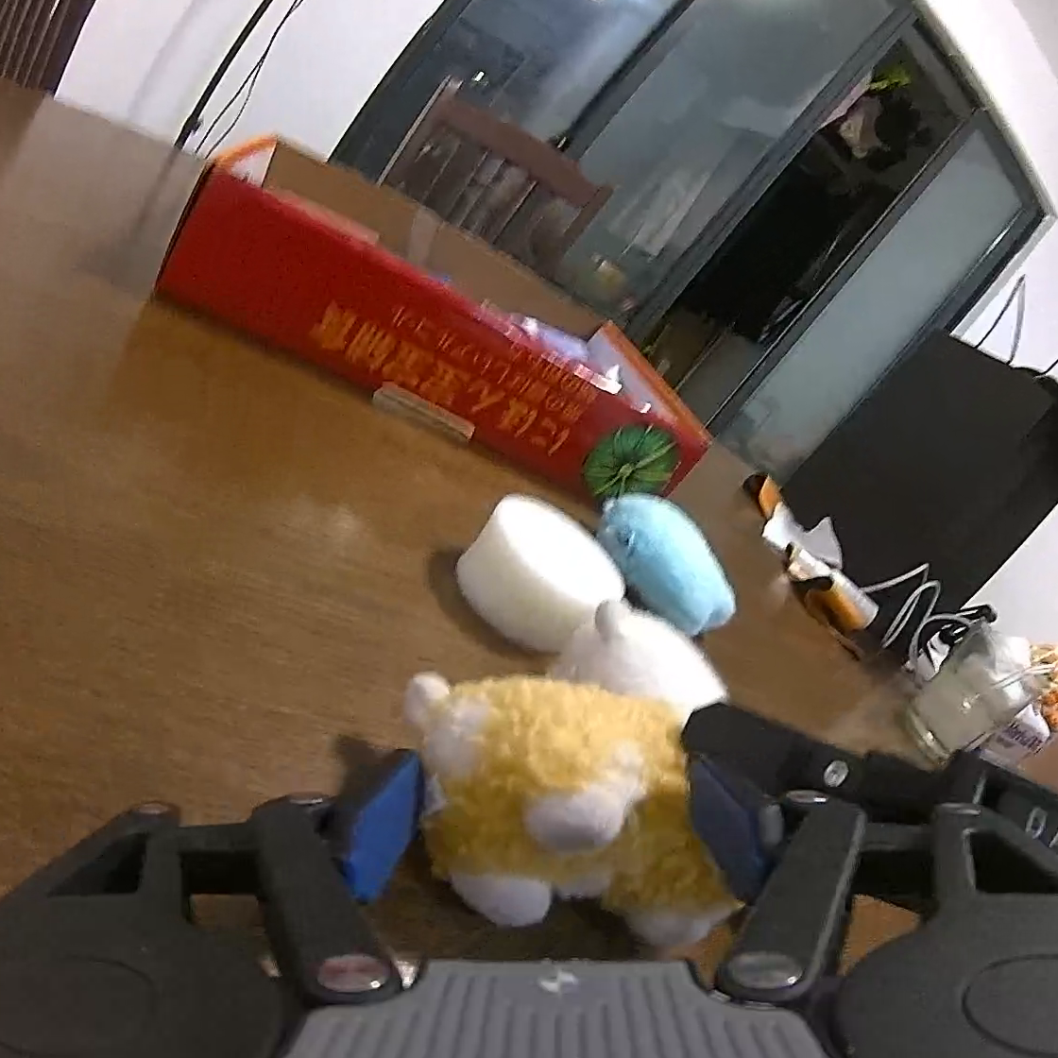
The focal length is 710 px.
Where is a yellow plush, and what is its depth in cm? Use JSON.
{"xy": [555, 788], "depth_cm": 13.6}
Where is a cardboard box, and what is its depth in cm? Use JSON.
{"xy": [383, 293], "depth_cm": 29.7}
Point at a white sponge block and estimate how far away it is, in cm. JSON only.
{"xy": [535, 574], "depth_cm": 24.7}
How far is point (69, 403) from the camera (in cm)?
19.0
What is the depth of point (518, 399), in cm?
36.0
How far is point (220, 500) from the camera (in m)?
0.211
